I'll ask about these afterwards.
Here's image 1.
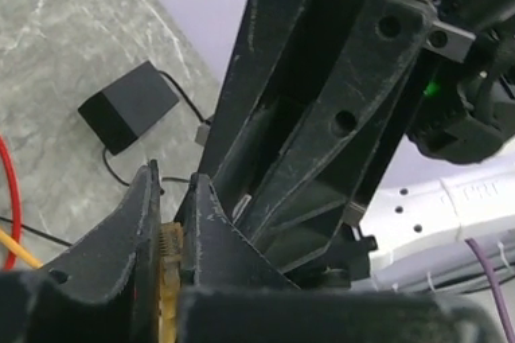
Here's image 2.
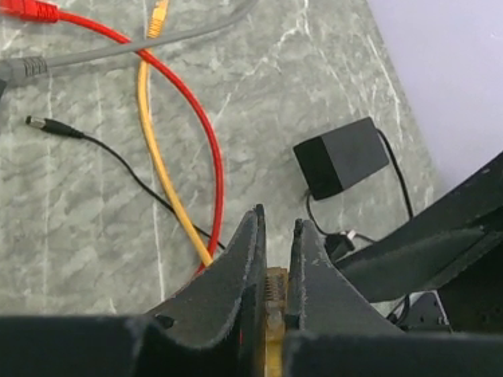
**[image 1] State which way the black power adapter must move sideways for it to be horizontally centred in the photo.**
right

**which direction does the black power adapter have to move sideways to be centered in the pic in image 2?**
left

